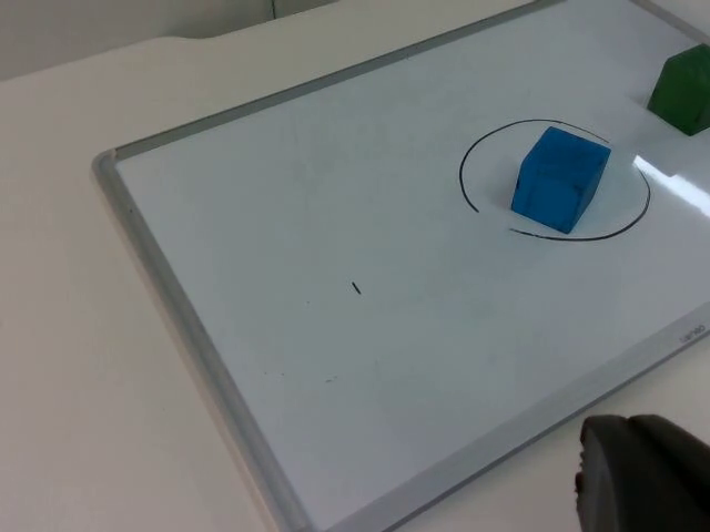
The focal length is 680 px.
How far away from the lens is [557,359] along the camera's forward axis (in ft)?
1.461

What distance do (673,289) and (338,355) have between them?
0.240 metres

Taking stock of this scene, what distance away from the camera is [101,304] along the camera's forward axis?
48.2cm

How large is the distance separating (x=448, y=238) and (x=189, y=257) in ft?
0.640

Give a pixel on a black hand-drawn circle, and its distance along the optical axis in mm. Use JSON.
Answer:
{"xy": [466, 178], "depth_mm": 557}

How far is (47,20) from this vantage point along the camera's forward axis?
657 millimetres

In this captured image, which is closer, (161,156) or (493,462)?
(493,462)

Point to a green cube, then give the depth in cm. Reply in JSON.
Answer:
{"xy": [682, 90], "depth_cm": 57.2}

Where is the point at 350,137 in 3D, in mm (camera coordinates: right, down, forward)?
(-8, -122, 593)

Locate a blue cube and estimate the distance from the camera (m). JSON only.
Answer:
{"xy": [560, 178], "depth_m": 0.485}

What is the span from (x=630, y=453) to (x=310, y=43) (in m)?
0.656

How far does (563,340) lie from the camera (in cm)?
45.5

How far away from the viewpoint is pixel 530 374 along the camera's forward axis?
439 mm

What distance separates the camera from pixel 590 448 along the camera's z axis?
11.3 cm

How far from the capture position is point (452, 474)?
39.6 cm

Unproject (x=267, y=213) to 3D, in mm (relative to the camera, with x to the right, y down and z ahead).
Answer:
(-72, -51, 536)

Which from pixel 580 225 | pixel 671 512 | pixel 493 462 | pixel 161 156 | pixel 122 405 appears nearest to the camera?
pixel 671 512

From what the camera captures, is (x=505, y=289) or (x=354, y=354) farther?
(x=505, y=289)

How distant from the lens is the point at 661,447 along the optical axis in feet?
0.337

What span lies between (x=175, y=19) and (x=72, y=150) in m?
0.213
